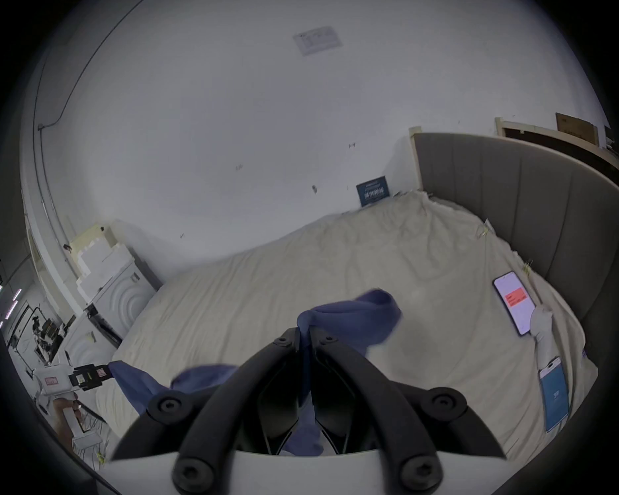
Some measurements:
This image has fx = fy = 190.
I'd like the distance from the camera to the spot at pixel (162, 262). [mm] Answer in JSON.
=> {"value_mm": 1282}
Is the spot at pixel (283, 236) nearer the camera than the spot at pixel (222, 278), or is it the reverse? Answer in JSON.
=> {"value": "spot at pixel (222, 278)"}
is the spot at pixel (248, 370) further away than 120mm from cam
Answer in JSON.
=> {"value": false}
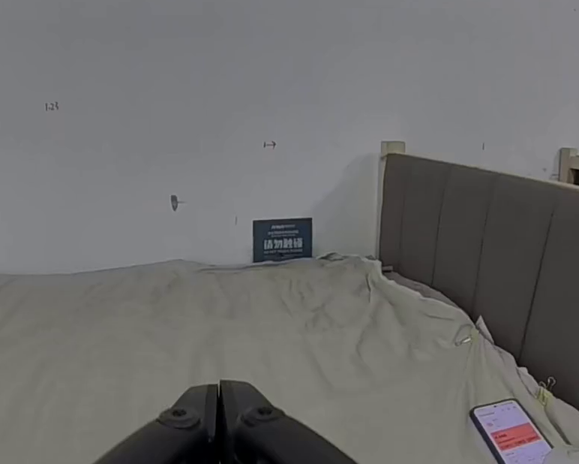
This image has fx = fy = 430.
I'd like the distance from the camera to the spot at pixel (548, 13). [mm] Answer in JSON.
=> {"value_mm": 1294}
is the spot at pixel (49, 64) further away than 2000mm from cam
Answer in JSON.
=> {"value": false}
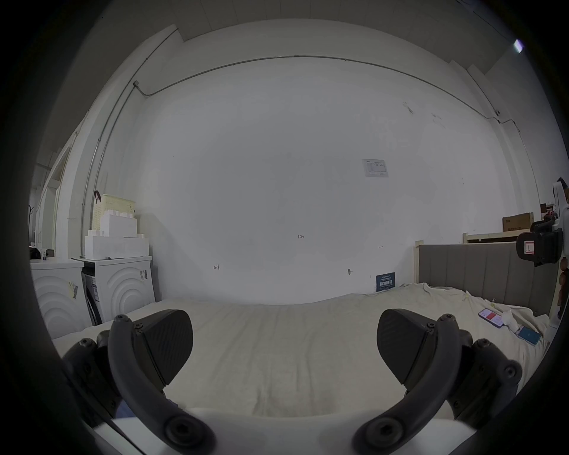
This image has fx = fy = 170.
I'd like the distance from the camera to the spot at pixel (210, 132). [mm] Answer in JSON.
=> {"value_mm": 1280}
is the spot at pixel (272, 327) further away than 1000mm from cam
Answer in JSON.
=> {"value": false}
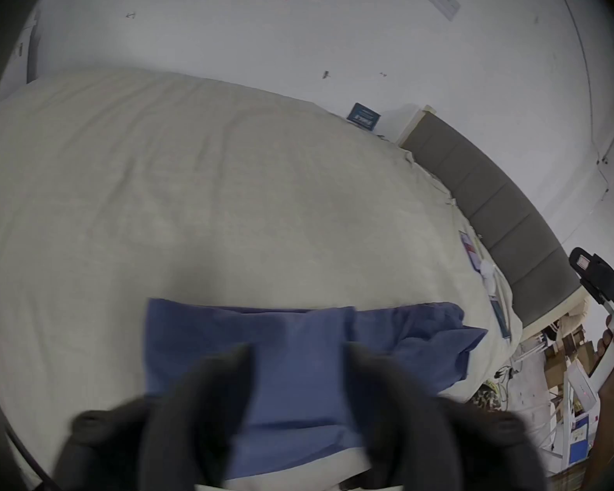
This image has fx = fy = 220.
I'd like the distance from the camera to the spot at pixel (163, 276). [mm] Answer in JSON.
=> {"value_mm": 192}
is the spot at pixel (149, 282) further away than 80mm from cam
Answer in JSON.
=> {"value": true}
